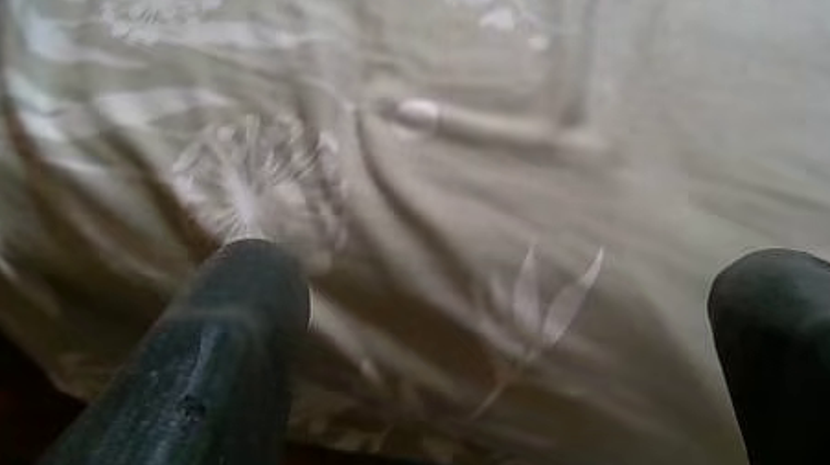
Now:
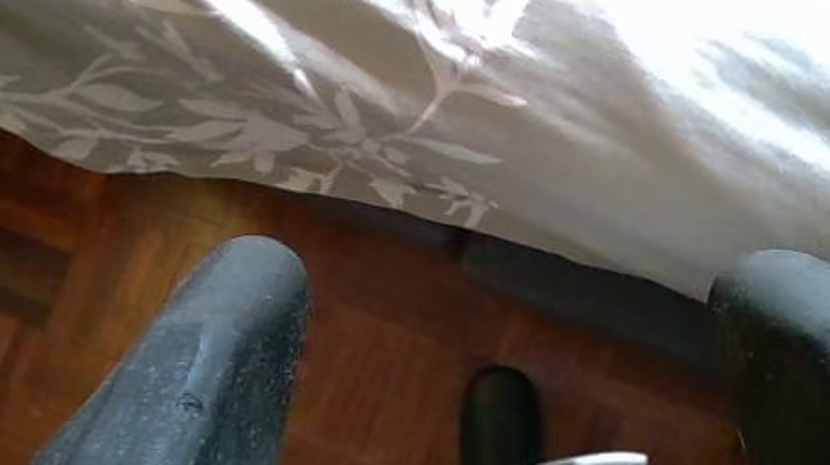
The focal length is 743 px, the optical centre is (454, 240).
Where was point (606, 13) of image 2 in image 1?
[657, 312]
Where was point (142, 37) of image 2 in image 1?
hidden
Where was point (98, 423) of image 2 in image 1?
on the gripper
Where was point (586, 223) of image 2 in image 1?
out of view
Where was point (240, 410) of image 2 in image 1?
on the gripper
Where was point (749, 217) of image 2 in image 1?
out of view
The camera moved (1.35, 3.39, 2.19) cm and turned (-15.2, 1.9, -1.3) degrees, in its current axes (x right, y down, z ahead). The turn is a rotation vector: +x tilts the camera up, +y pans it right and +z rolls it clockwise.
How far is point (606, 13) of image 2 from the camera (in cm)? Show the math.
Same point in image 1: (657, 312)
Lens distortion: small
Without the rotation = (657, 312) rotated by (15.2, -1.9, 1.3) degrees = (633, 118)
Parallax in y = 118 - 13 = 105 px
Pixels from centre = 118 - 240 = -122 px
Depth = (focal length * move down - pixels from centre * move ahead) / parallax = (743 * 3.39 - (-122) * 2.19) / 105 = (2518.77 - (-267.18)) / 105 = 2785.95 / 105 = 26.5 cm
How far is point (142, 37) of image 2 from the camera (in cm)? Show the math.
Same point in image 1: hidden, so can't triangulate
Estimated depth: about 32.0 cm
